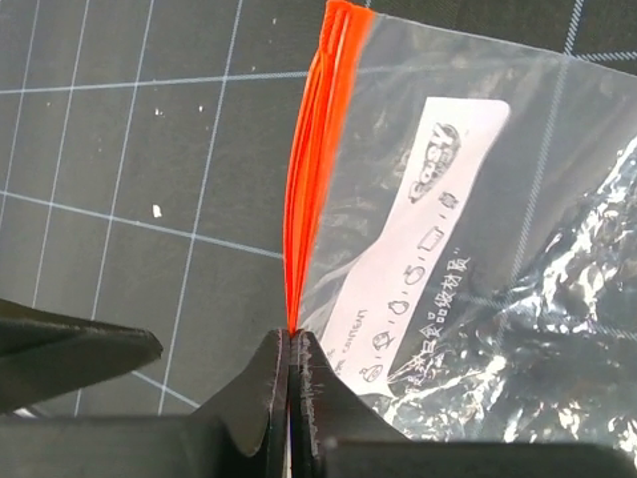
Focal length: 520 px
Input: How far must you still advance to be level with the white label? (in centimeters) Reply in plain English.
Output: Projected onto the approach axis, the distance from the fingertips to the white label comes to 7.6 centimetres.
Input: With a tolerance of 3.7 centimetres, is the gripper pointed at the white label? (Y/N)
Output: N.
